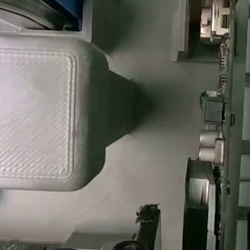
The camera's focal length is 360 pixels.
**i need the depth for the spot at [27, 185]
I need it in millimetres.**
Approximately 68 millimetres.

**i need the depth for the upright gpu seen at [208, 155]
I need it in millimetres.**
Approximately 133 millimetres.

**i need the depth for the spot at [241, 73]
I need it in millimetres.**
Approximately 196 millimetres.

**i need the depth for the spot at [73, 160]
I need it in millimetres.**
Approximately 67 millimetres.

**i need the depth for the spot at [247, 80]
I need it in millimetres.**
Approximately 199 millimetres.

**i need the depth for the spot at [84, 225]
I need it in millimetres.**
Approximately 214 millimetres.

